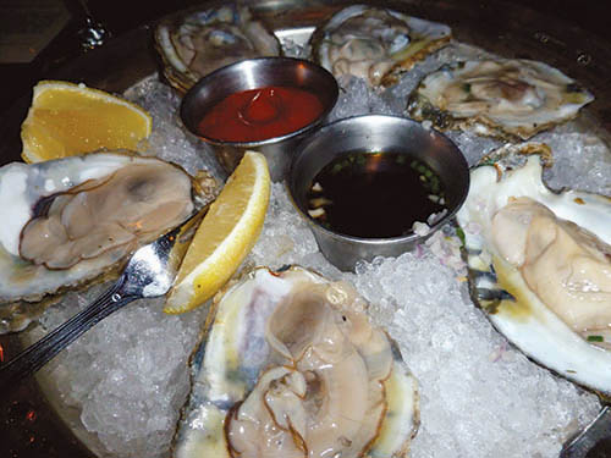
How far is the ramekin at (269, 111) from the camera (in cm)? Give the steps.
Endpoints: (180, 106), (335, 106)
Physical span ≈ 6.7 cm
Apparent span = 335 - 180 = 155 px
Focal length ≈ 490 px
Distance = focal length * physical span / apparent span = 490 * 6.7 / 155 = 21.2 cm
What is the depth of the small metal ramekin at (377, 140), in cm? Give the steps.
Endpoints: (309, 228), (457, 146)
Physical span ≈ 6.6 cm
Apparent span = sqrt((457 - 309)^2 + (228 - 146)^2) = 169 px
Distance = focal length * physical span / apparent span = 490 * 6.6 / 169 = 19.1 cm
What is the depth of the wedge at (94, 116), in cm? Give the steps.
Endpoints: (20, 133), (152, 118)
Physical span ≈ 6.4 cm
Apparent span = sqrt((152 - 20)^2 + (133 - 118)^2) = 133 px
Distance = focal length * physical span / apparent span = 490 * 6.4 / 133 = 23.6 cm
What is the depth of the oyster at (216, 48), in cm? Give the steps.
Endpoints: (162, 74), (272, 31)
Physical span ≈ 6.2 cm
Apparent span = sqrt((272 - 162)^2 + (74 - 31)^2) = 118 px
Distance = focal length * physical span / apparent span = 490 * 6.2 / 118 = 25.7 cm
